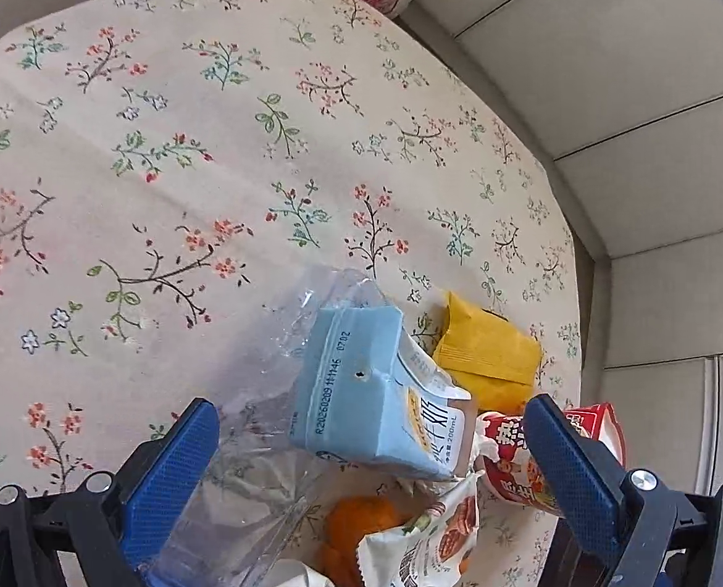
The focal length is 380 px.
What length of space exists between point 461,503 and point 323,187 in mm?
202

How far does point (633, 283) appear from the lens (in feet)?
2.933

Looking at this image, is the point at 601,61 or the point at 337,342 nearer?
the point at 337,342

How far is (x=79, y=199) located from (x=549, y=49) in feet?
2.832

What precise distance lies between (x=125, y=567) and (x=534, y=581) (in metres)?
0.404

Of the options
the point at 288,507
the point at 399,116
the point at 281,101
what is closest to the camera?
the point at 288,507

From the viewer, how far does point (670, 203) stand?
742mm

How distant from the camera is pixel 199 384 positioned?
0.519 ft

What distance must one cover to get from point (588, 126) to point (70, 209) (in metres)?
0.964

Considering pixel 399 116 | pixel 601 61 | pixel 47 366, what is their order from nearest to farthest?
pixel 47 366 → pixel 399 116 → pixel 601 61

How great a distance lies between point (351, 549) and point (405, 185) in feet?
0.742

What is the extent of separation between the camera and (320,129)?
223 millimetres

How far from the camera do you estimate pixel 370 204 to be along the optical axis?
237 millimetres

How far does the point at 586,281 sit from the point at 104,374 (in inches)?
47.05

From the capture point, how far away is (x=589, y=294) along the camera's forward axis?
3.342 feet

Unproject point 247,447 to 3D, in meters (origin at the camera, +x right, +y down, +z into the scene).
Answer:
(-0.055, 0.073, 0.165)

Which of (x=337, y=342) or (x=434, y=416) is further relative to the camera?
(x=434, y=416)

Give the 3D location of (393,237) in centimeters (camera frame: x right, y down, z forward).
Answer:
(2.1, -3.6, 24.5)

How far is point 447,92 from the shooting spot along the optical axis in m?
0.315

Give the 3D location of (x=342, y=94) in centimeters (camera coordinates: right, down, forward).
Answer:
(-1.4, -13.9, 24.0)

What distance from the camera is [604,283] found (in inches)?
39.70

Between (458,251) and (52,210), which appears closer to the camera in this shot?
(52,210)

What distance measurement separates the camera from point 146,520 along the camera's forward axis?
0.063 m
